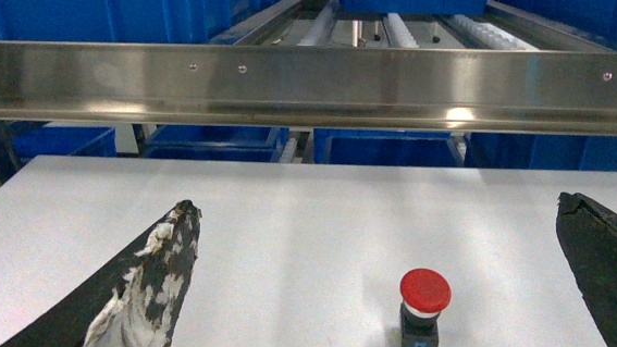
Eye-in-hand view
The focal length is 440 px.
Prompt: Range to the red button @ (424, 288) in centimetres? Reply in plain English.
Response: The estimated depth of the red button @ (424, 288) from the camera is 32.9 cm.

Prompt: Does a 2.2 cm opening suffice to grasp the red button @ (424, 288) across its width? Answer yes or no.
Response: no

